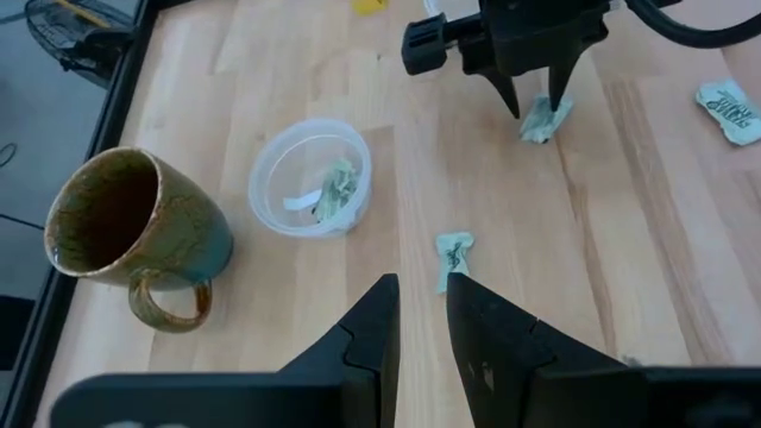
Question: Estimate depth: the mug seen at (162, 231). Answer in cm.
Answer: Its depth is about 26.6 cm.

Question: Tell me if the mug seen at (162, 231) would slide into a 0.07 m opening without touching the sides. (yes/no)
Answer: No.

